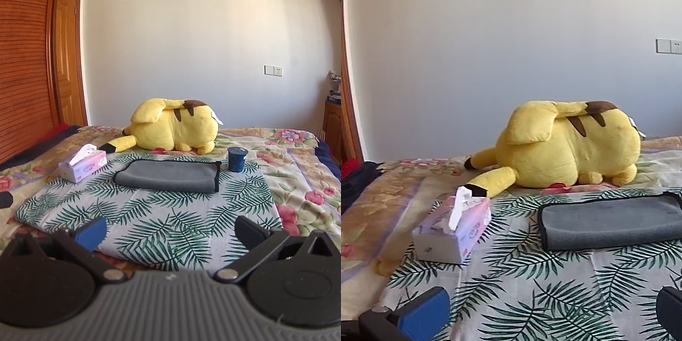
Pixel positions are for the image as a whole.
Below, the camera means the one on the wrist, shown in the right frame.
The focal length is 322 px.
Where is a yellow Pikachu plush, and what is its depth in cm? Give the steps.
Location: (569, 143)
Edge pixels: (495, 144), (640, 144)
Apparent span = 640 - 495 = 145 px
True span: about 36.6 cm
Depth = focal length * true span / apparent span = 322 * 36.6 / 145 = 81.3 cm
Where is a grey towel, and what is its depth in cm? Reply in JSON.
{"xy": [619, 223], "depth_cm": 55.1}
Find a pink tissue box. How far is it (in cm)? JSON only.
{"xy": [453, 228], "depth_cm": 45.7}
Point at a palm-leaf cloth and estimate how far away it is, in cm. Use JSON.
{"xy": [595, 296], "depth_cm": 40.1}
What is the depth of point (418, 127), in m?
1.687
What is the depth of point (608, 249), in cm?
49.8
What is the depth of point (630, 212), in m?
0.590
